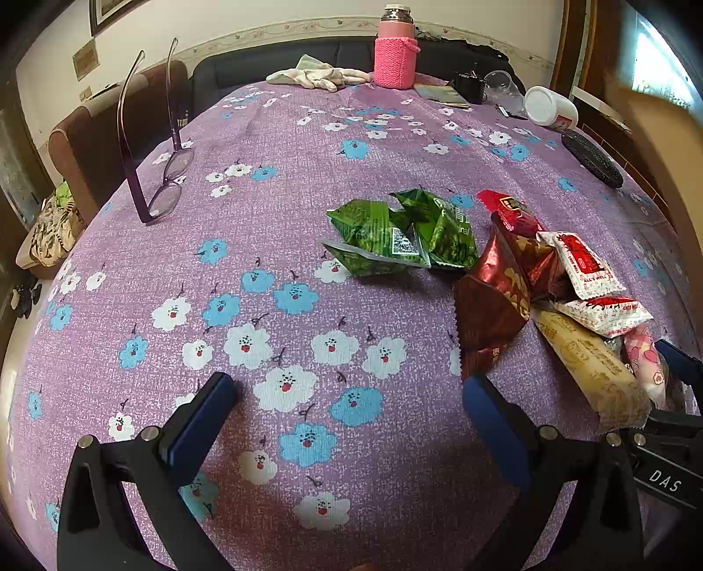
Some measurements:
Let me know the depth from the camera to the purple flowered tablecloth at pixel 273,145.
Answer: approx. 9.4 inches
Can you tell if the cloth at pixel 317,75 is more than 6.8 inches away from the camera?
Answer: yes
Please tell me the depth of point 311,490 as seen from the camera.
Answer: approx. 3.4 inches
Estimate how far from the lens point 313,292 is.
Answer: approx. 5.6 inches
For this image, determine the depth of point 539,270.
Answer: approx. 4.8 inches
